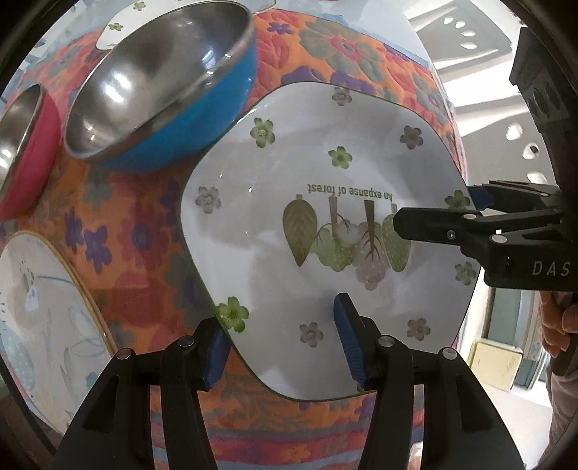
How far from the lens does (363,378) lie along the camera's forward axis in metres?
0.062

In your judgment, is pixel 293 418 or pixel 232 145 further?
pixel 293 418

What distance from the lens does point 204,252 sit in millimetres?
96

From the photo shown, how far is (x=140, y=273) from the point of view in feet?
0.394

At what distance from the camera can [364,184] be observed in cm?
13.7

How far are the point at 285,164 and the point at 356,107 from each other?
2.51 inches

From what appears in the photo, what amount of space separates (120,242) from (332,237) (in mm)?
139

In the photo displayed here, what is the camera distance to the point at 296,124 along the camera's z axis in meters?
0.120

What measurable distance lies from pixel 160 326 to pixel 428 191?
20.9 cm

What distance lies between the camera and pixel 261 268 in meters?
0.114

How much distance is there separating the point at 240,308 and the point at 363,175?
111 mm

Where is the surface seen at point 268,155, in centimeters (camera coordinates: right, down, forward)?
(-1.1, -4.8, 11.9)

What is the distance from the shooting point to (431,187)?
13.6cm

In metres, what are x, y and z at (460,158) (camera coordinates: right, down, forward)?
(0.191, -0.090, 0.176)

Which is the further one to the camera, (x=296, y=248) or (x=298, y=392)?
(x=296, y=248)

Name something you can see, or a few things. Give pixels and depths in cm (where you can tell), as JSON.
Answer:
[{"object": "blue bowl", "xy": [162, 90]}, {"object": "square plate", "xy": [289, 188], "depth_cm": 12.6}, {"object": "red bowl", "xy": [26, 152]}, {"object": "round pale plate", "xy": [39, 318]}, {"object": "flowered cloth", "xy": [137, 231], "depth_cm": 12.1}]

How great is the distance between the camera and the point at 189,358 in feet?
0.213

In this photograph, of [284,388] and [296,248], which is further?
[296,248]
